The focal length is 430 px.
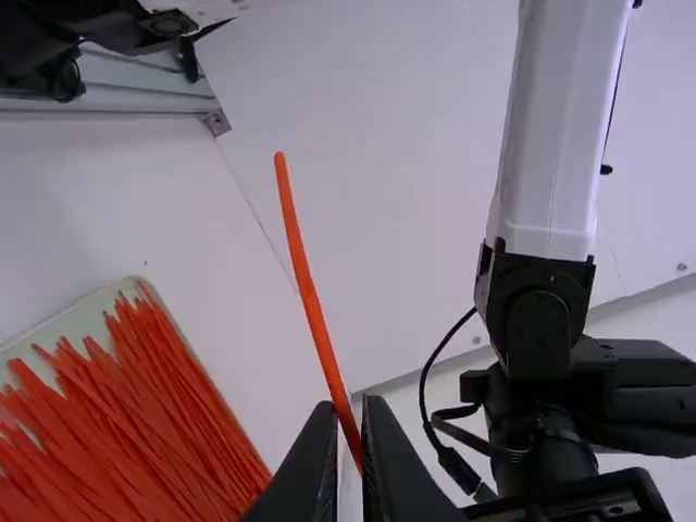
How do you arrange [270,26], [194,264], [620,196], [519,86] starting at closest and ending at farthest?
1. [519,86]
2. [194,264]
3. [270,26]
4. [620,196]

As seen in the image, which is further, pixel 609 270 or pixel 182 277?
pixel 609 270

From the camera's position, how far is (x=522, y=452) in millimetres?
237

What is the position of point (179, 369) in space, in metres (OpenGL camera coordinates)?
(-0.178, -0.108, -0.446)

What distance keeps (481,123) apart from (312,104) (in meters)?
0.300

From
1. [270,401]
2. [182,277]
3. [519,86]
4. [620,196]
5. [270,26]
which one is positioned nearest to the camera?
[519,86]

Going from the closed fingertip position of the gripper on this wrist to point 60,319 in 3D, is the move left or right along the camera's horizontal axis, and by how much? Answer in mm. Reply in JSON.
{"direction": "left", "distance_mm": 237}

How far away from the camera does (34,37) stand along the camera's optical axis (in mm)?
297

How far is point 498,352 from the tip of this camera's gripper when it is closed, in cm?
19.1

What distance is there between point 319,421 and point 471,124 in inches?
29.83

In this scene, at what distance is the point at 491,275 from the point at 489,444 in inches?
4.03

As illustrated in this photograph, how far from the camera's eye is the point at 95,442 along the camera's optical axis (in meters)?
0.325

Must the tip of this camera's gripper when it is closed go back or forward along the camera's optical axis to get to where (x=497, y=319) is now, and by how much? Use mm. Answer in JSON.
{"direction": "forward", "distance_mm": 160}

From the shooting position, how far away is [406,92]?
742 mm

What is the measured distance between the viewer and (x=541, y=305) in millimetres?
244

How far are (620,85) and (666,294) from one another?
413mm

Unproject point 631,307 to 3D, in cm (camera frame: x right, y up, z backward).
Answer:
(56.3, -8.2, -84.5)

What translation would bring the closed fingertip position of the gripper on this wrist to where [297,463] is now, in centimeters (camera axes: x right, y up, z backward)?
(-0.9, 0.3, 2.7)

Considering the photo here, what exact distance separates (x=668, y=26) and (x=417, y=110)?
417 mm

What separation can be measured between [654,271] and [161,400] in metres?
0.885

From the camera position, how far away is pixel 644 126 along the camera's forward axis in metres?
0.734

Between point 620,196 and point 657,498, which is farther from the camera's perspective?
point 620,196

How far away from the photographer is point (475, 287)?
0.994ft

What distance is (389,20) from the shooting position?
2.321 ft

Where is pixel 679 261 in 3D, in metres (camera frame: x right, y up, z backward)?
(0.633, 0.009, -0.810)

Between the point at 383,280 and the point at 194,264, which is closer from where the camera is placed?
the point at 194,264

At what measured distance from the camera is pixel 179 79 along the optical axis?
0.660 meters
